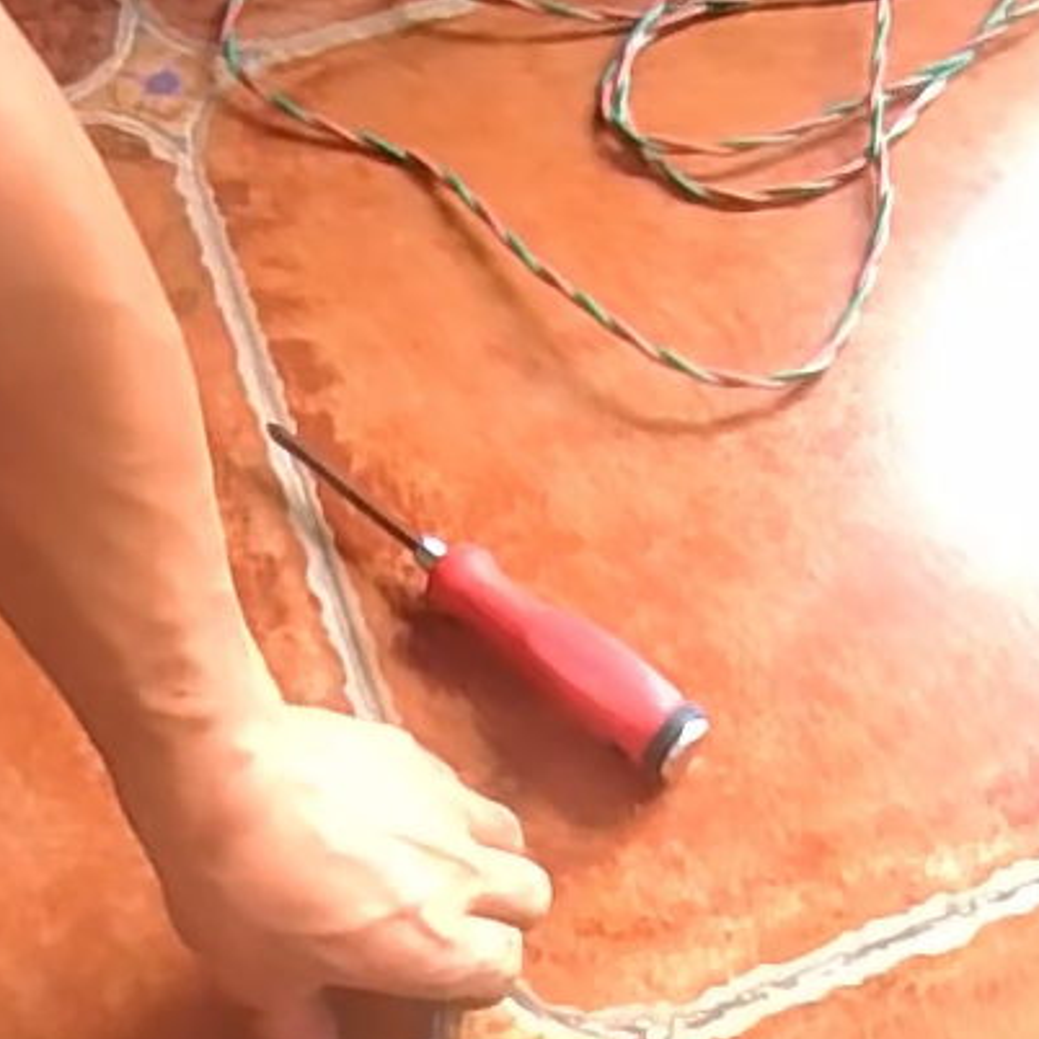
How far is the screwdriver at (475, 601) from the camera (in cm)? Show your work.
Edges: (266, 423), (690, 753)
Real span across the view ≈ 19.9 cm
Span in the image = √((690 − 266)² + (753 − 423)²) = 537 px
Focal length ≈ 1480 px
Depth = focal length × real span ÷ span in the image = 1480 × 19.9 ÷ 537 = 54.8 cm
